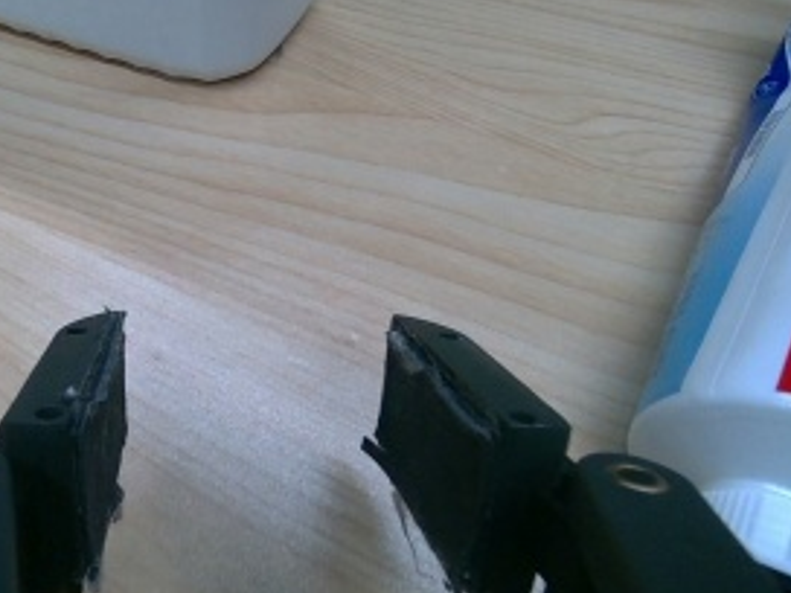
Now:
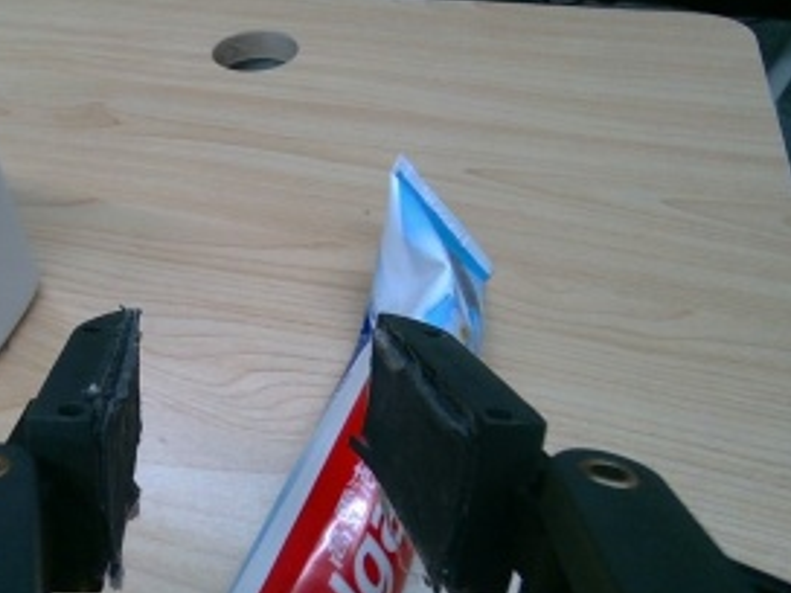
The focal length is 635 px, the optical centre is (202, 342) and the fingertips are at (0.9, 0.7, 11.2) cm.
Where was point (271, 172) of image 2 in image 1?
out of view
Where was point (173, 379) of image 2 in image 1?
[500, 109]
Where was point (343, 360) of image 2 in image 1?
[726, 119]
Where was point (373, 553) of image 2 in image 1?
out of view
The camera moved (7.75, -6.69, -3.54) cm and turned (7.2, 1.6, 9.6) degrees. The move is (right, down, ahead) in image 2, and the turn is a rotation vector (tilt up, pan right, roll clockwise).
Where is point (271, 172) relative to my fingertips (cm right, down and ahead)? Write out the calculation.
In image 1: out of view, so can't triangulate
Estimated depth ≈ 28.8 cm
Right of the camera = (x - centre x) × depth / focal length = (271 - 202) × 28.8 / 635 = 3.1 cm
Down from the camera = (y - centre y) × depth / focal length = (172 - 342) × 28.8 / 635 = -7.7 cm
Offset = (right, down, depth) - fingertips = (3.1, -7.7, 28.8) - (0.9, 0.7, 11.2) = (2.2, -8.4, 17.6) cm
Between the fingers? no
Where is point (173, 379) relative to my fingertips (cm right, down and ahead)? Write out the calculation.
In image 1: (500, 109)
Lens distortion: small
Corrected for the turn = (500, 109) rotated by (-7.2, -1.6, -9.6) degrees = (433, 156)
Shift in x = 433 - 173 = 260 px
Pixels from centre = 433 - 202 = 231 px
Depth = (focal length × move right - pixels from centre × move ahead) / shift = (635 × 7.75 - 231 × (-3.54)) / 260 = (4921.25 - (-817.74)) / 260 = 5738.99 / 260 = 22.1 cm
Right of the camera = (x - centre x) × depth / focal length = (173 - 202) × 22.1 / 635 = -1.0 cm
Down from the camera = (y - centre y) × depth / focal length = (379 - 342) × 22.1 / 635 = 1.3 cm
Offset = (right, down, depth) - fingertips = (-1.0, 1.3, 22.1) - (0.9, 0.7, 11.2) = (-1.9, 0.6, 10.9) cm
Between the fingers? no
